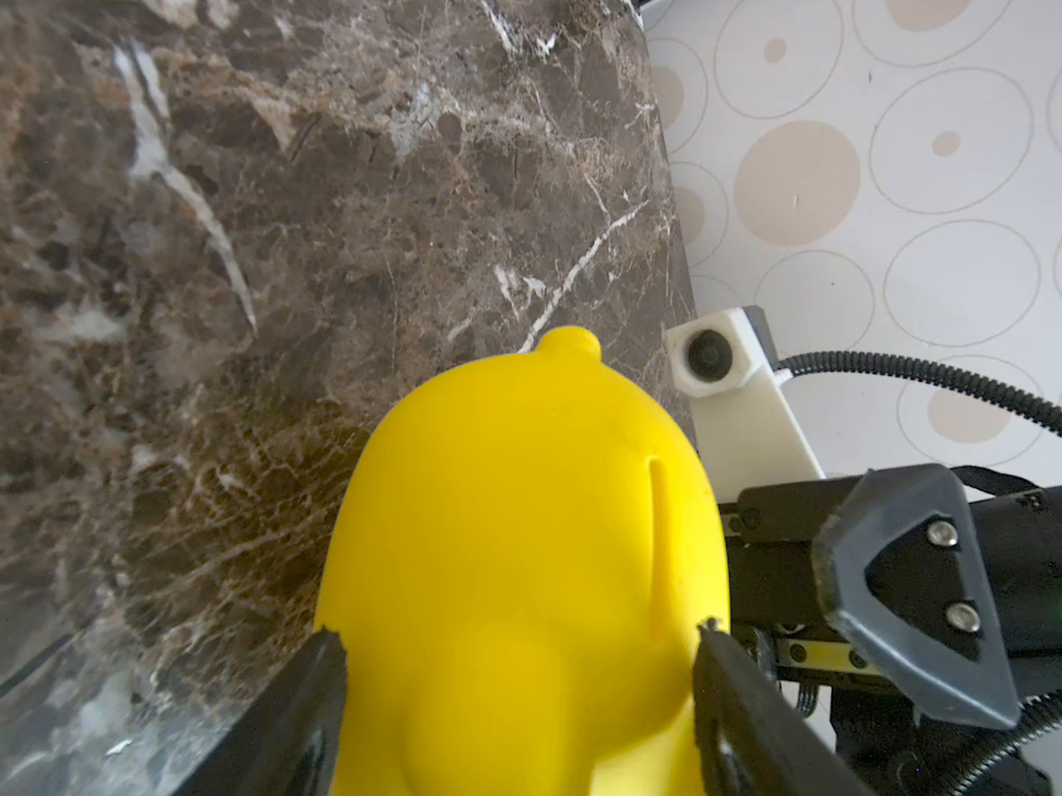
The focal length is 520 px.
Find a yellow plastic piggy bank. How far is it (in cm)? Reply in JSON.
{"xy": [525, 579], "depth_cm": 8.5}
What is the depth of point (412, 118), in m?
0.21
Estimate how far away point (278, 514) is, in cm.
15.0
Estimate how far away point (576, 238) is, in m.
0.32
